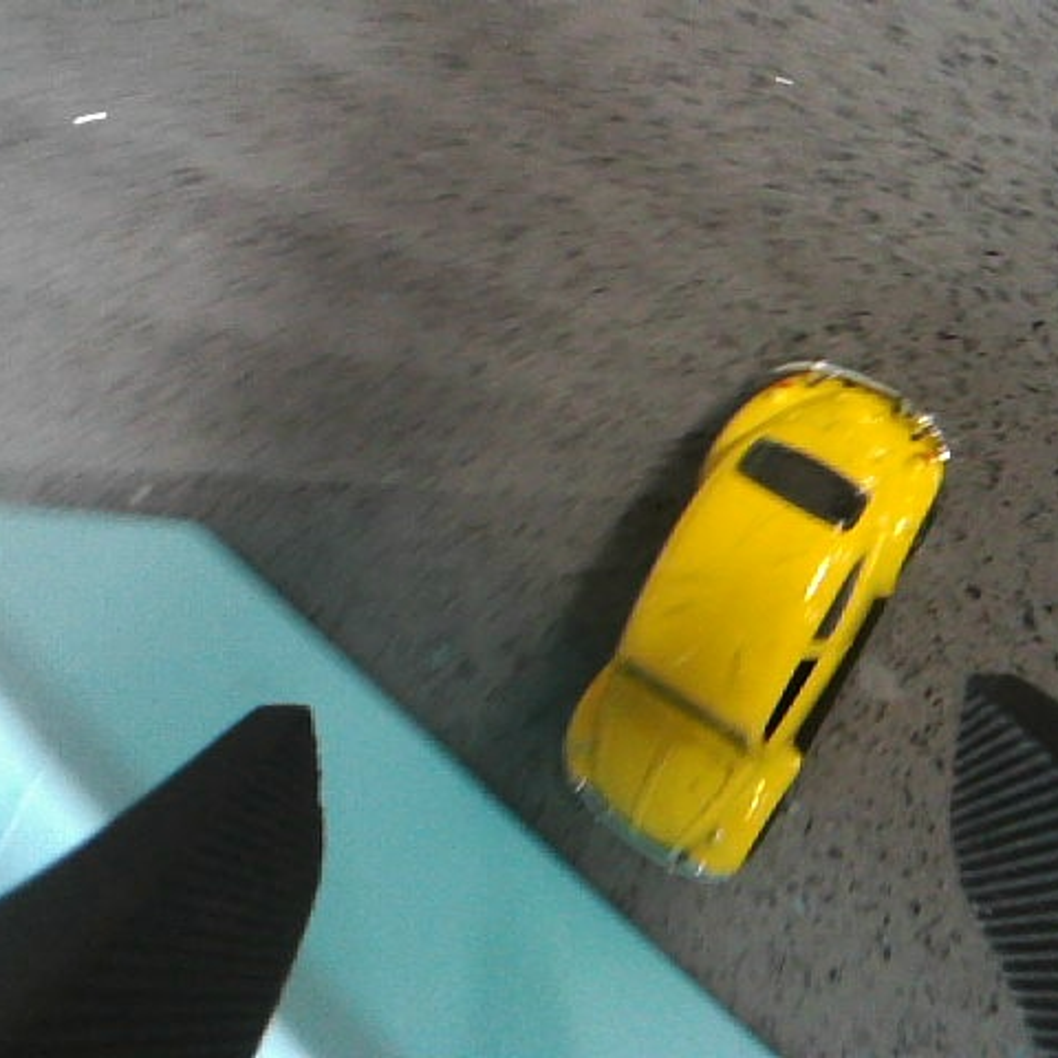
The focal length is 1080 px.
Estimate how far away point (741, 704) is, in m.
0.211
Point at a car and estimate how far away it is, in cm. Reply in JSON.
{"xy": [691, 732], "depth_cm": 22.1}
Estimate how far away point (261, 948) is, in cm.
9.3
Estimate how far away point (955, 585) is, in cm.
23.2
